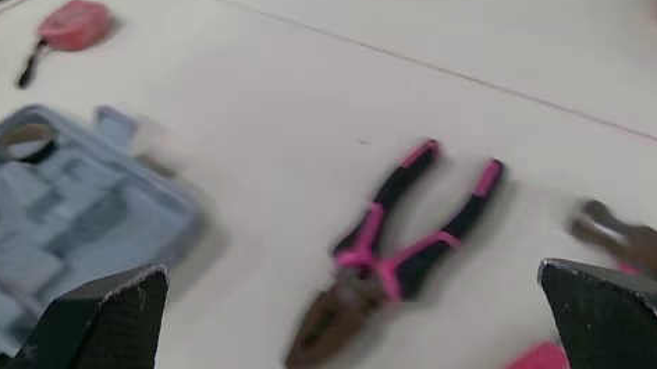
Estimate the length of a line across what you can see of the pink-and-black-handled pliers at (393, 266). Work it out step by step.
True size ≈ 4.4 cm
Edge pixels: (350, 234), (421, 287)
Size in the image = √((421 − 350)² + (287 − 234)²) = 89 px
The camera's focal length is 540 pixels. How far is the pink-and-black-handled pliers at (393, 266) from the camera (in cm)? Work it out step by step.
Distance = focal length × true size ÷ size in the image = 540 × 4.4 ÷ 89 = 26.7 cm
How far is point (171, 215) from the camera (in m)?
0.32
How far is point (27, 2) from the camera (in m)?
0.57
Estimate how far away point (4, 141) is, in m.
0.38
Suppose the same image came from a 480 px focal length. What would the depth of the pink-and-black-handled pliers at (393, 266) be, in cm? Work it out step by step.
Distance = focal length × true size ÷ size in the image = 480 × 4.4 ÷ 89 = 23.7 cm
